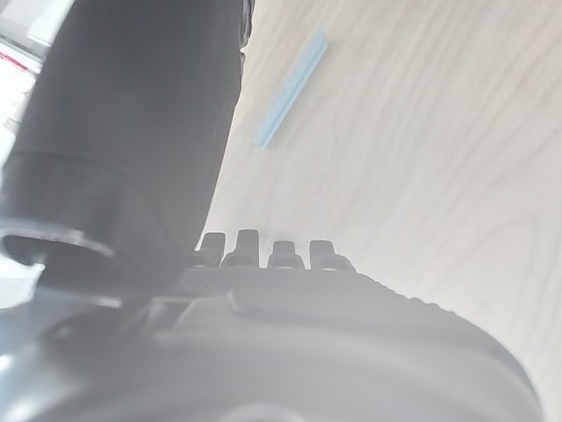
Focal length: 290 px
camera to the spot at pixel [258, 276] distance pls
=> 0.076 metres
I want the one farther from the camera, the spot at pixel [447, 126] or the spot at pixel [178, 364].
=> the spot at pixel [447, 126]
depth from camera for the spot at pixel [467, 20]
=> 0.216 metres
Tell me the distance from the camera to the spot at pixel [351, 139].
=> 0.224 metres
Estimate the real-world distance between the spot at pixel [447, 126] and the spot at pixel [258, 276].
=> 0.192 metres
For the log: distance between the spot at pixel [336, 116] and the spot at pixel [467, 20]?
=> 0.112 metres
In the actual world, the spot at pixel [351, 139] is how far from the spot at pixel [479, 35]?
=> 0.112 metres
